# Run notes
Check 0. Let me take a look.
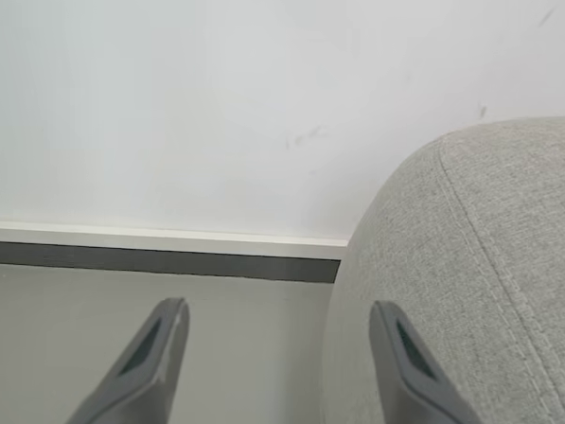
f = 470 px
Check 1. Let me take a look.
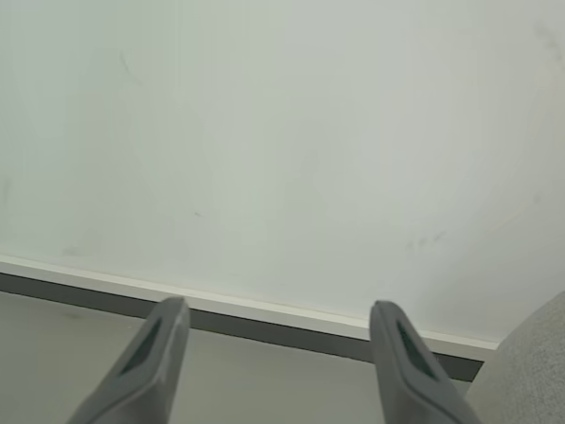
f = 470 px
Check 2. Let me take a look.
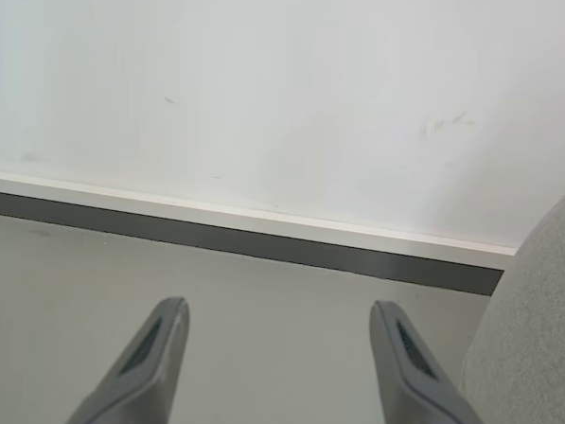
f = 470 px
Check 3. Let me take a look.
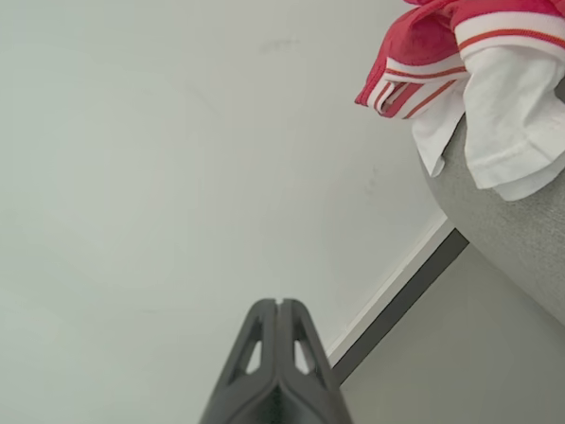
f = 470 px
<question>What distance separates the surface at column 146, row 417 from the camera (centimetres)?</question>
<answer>79.6 cm.</answer>
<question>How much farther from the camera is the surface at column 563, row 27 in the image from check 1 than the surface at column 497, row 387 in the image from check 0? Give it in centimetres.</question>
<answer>29.2 cm.</answer>
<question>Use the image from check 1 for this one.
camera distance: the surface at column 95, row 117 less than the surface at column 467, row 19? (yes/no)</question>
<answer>No.</answer>
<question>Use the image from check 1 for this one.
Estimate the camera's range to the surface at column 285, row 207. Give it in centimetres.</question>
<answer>57.0 cm.</answer>
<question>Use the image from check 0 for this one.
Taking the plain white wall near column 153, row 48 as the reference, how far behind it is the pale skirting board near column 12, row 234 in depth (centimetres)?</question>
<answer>10.6 cm.</answer>
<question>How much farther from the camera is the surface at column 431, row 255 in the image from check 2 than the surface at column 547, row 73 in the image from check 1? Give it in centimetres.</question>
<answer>9.5 cm.</answer>
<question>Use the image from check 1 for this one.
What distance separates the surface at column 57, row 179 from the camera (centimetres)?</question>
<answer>62.6 cm.</answer>
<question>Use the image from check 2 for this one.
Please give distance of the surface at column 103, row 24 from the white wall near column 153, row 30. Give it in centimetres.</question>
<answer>5.4 cm.</answer>
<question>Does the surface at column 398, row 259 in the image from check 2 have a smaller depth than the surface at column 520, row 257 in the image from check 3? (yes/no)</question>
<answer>No.</answer>
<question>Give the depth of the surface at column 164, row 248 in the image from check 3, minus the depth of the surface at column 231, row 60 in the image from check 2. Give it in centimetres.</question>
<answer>19.6 cm.</answer>
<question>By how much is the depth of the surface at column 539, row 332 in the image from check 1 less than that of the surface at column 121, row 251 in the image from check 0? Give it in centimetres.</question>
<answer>32.4 cm.</answer>
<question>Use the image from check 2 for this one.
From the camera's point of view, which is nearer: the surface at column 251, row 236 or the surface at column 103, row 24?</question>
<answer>The surface at column 103, row 24.</answer>
